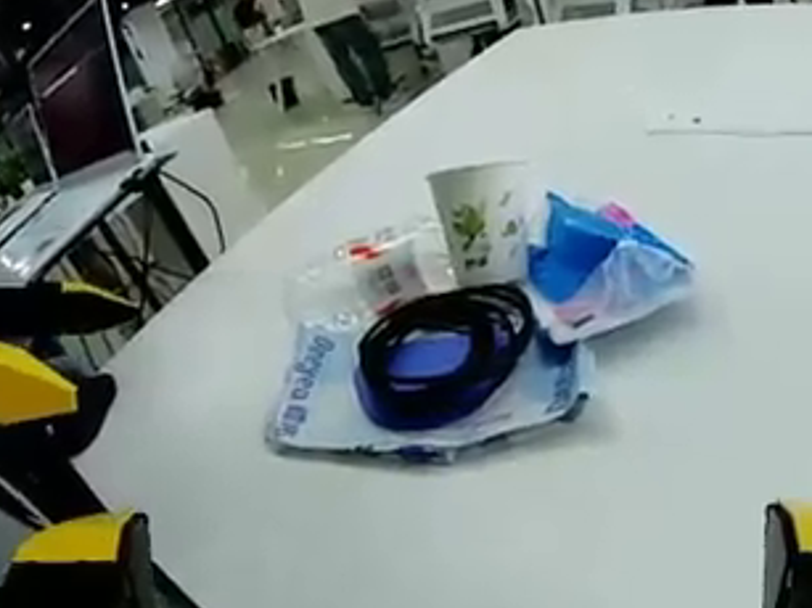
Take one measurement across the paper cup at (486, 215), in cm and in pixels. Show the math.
True size: about 8.0 cm
Opposite edges: (484, 162), (490, 284)
Apparent size = sqrt((490 - 484)^2 + (284 - 162)^2) = 122 px
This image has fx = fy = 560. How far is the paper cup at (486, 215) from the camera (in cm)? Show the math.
Depth = focal length * true size / apparent size = 560 * 8.0 / 122 = 36.7 cm
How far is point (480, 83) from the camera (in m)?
0.880
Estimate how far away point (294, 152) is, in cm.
370.8
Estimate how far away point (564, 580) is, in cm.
21.9
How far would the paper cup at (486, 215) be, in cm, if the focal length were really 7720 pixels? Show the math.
Depth = focal length * true size / apparent size = 7720 * 8.0 / 122 = 506.2 cm
